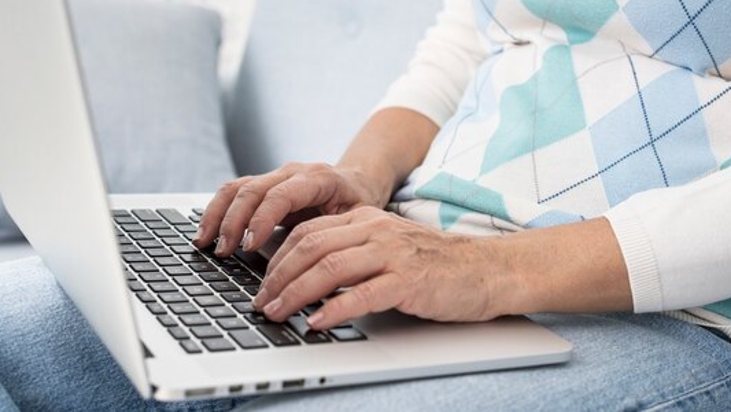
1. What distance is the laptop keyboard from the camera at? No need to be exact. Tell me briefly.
The range from the camera to the laptop keyboard is 108 cm.
